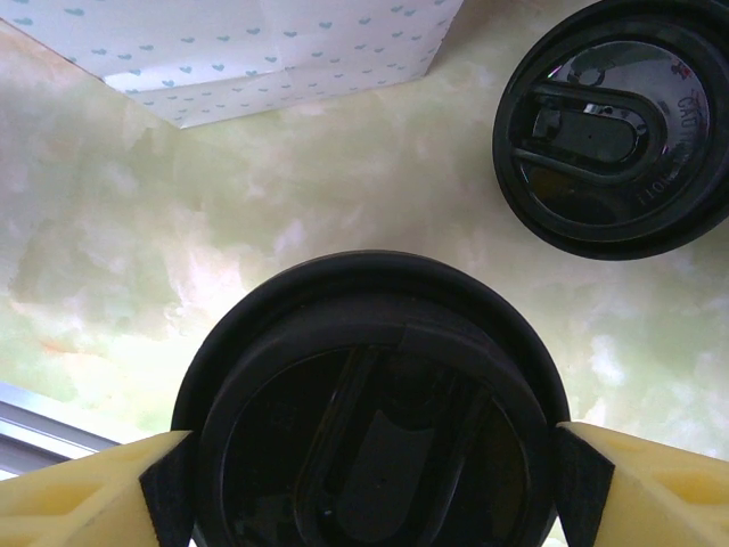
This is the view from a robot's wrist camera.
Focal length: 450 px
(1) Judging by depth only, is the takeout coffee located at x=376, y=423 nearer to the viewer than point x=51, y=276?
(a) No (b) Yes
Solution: b
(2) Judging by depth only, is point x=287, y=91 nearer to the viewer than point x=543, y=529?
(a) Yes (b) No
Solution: b
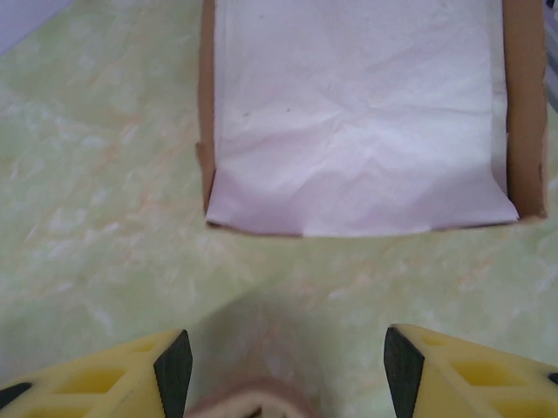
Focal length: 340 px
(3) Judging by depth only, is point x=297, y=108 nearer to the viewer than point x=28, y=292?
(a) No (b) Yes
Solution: b
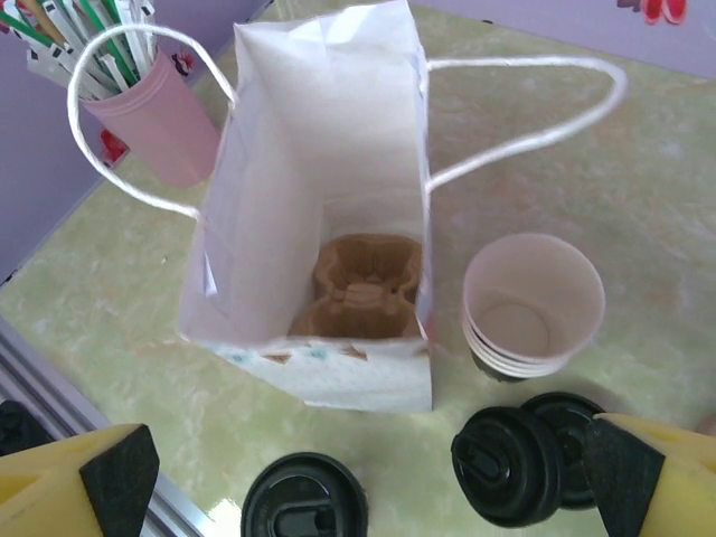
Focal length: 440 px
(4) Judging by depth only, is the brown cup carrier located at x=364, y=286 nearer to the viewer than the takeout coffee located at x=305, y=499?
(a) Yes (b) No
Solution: b
